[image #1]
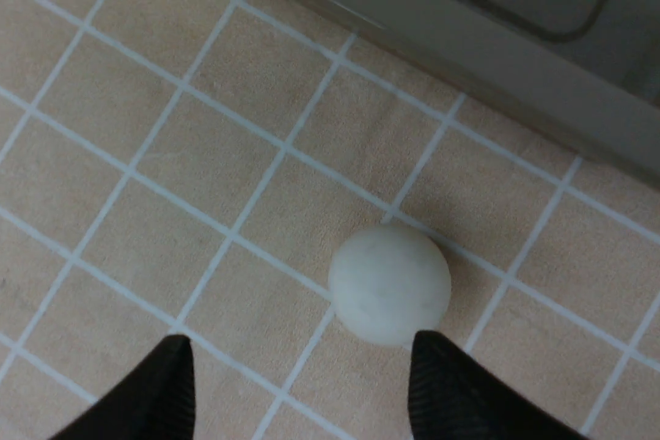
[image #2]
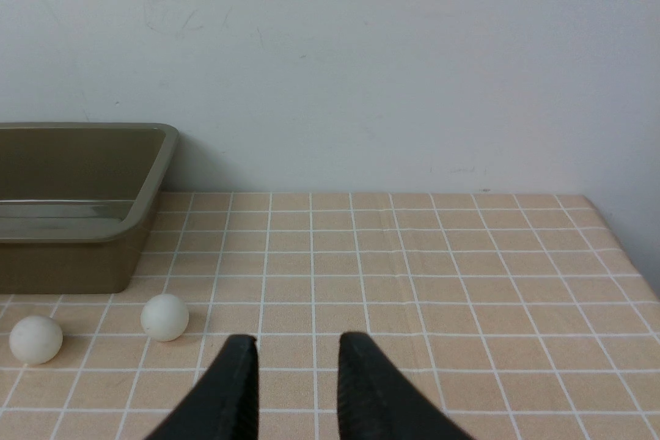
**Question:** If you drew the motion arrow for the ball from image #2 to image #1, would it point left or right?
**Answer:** right

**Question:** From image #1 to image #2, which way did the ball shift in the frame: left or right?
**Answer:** left

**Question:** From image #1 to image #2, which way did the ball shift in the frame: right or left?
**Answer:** left

